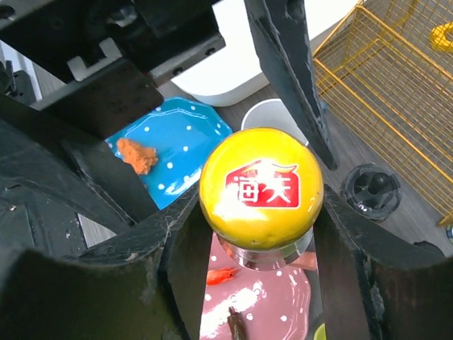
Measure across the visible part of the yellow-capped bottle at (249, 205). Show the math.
Physical size ≈ 3.3 cm
Opposite edges: (212, 228), (318, 164)
Size in the image = √((318 - 212)² + (228 - 164)²) = 124 px
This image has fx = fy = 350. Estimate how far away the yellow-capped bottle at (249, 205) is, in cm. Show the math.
Distance = focal length · physical size / size in the image = 350 · 3.3 / 124 = 9.3 cm
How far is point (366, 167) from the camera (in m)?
0.38
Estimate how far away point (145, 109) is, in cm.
17.4
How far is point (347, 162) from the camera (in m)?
0.50
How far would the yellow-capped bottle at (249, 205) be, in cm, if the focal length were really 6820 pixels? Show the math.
Distance = focal length · physical size / size in the image = 6820 · 3.3 / 124 = 181.5 cm
